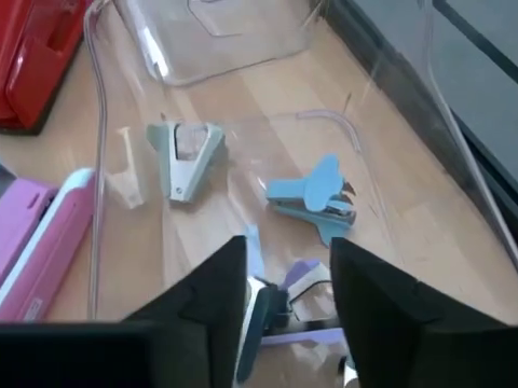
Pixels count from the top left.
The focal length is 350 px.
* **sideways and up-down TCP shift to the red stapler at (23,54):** left by 172 millimetres; up by 61 millimetres
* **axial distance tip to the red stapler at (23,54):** 159 millimetres
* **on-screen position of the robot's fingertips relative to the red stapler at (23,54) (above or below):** below
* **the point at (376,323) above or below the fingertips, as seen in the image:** below
